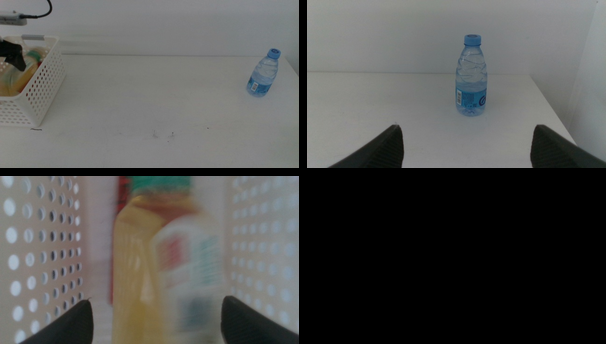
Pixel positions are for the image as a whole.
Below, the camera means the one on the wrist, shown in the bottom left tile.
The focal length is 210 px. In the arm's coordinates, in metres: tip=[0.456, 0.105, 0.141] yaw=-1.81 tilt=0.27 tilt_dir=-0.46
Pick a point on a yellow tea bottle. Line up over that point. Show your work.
Yellow tea bottle: pixel (154, 264)
Going straight down, the gripper lands at: (153, 303)
Gap right in the image ≈ 0.001 m
Gap up in the image ≈ 0.025 m
Image right, in the arm's axes = (cos(yaw), sin(yaw)) = (cos(-1.81), sin(-1.81)) = (-0.237, -0.972)
Image up, in the arm's axes = (-sin(yaw), cos(yaw)) = (0.972, -0.237)
Move = gap right × image right + gap up × image up = 0.001 × (-0.237, -0.972) + 0.025 × (0.972, -0.237) = (0.024, -0.007) m
Target = tip + move = (0.456, 0.105) + (0.024, -0.007) = (0.480, 0.098) m
Distance to move = √(0.024² + (-0.007)²) = 0.025 m
Lined up before moving (within 0.02 m)? 0.025 ≥ 0.02, so no
